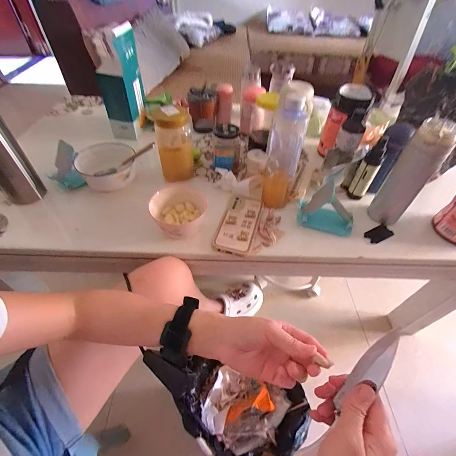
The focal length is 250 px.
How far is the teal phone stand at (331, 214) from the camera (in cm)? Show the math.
Endpoints: (330, 178), (331, 234)
True size ≈ 11.5 cm
Size in pixels = √((331 - 330)² + (234 - 178)²) = 56 px
Depth = focal length · true size / size in pixels = 250 · 11.5 / 56 = 51.3 cm
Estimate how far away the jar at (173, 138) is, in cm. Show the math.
Endpoints: (170, 105), (178, 181)
True size ≈ 17.9 cm
Size in pixels = √((178 - 170)² + (181 - 105)²) = 76 px
Depth = focal length · true size / size in pixels = 250 · 17.9 / 76 = 58.9 cm
